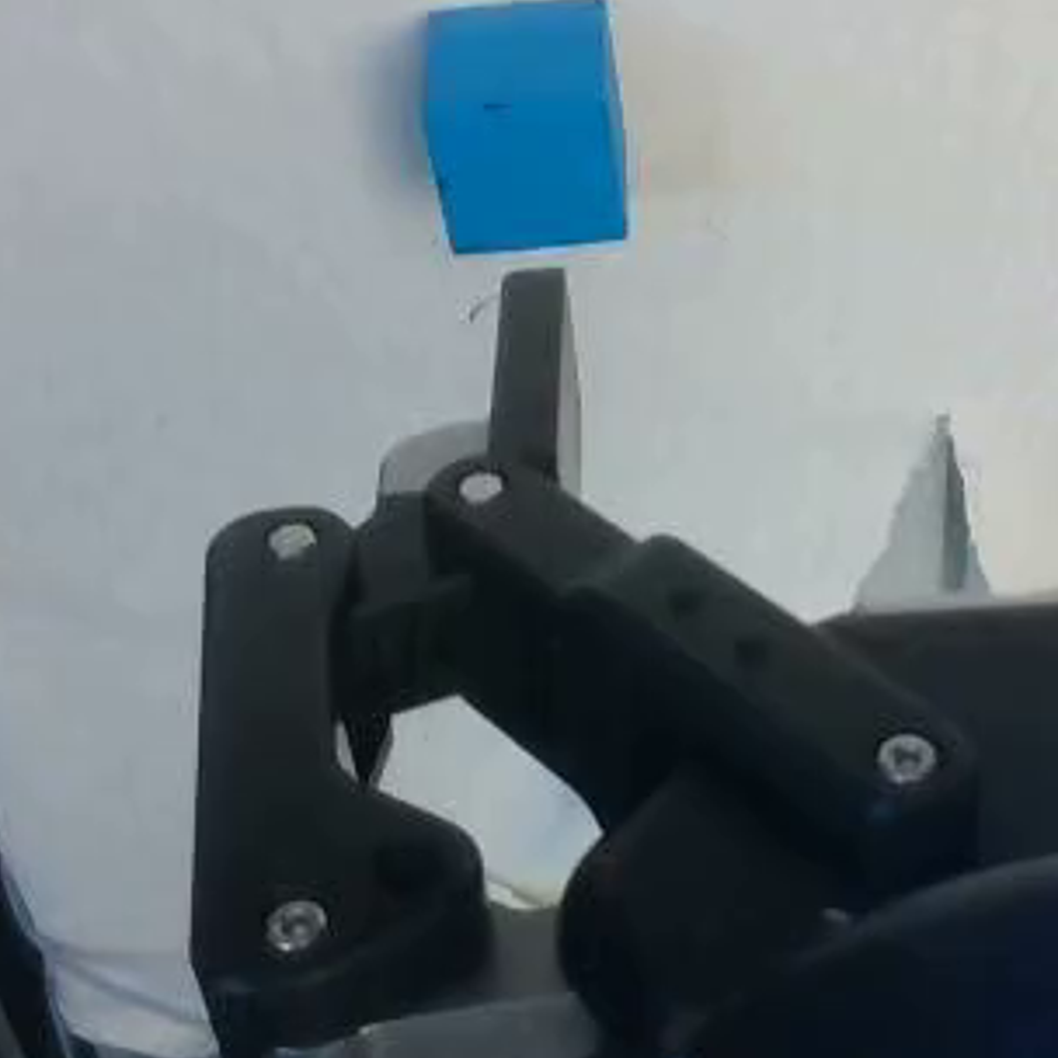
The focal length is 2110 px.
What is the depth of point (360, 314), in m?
0.67
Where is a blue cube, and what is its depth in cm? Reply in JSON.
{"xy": [520, 78], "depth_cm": 56.3}
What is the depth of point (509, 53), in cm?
57.2
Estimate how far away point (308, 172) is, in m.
0.63
